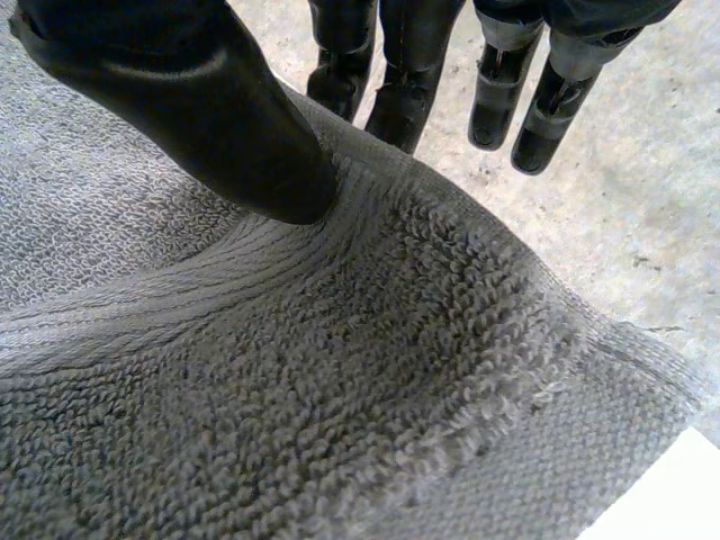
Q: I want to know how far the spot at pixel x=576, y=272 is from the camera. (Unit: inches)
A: 20.9
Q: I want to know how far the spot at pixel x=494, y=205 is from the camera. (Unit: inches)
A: 22.2
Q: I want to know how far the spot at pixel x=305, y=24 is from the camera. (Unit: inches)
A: 25.6
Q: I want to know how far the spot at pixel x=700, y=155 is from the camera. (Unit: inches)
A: 17.8
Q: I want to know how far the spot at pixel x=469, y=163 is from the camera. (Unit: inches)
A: 22.5
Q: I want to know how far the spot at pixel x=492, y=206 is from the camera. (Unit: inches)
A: 22.3
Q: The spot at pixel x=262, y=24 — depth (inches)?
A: 27.1
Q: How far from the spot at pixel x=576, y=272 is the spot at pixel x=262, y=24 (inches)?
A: 23.0
